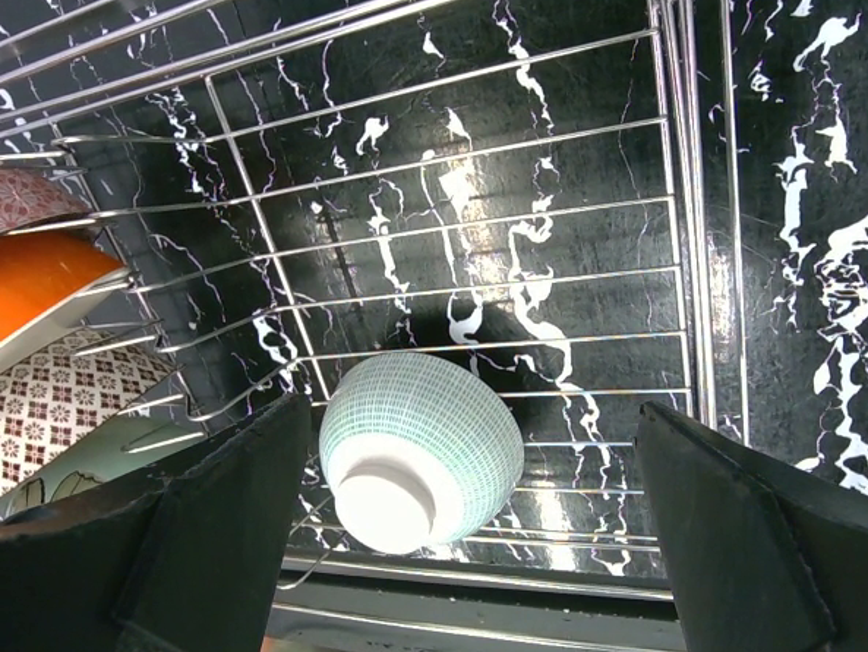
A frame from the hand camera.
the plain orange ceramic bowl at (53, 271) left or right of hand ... Left.
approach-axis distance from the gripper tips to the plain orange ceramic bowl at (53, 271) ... 109 millimetres.
